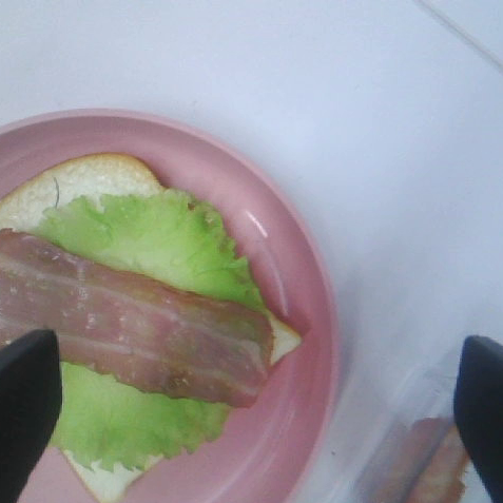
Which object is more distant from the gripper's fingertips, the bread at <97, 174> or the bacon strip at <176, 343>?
bread
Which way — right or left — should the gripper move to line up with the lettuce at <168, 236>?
left
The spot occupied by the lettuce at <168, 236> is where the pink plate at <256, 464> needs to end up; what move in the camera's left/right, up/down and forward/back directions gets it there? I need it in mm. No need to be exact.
left by 39 / up by 105 / back by 14
